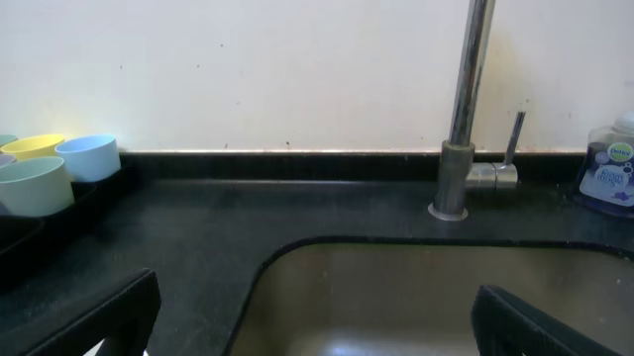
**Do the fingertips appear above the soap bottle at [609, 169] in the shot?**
No.

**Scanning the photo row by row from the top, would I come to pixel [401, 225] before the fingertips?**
Yes.

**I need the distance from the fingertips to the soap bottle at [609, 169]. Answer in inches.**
Estimated at 16.4 in.

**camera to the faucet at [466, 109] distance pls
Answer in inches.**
13.3 in.

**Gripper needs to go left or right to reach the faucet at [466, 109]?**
It's right for the faucet at [466, 109].

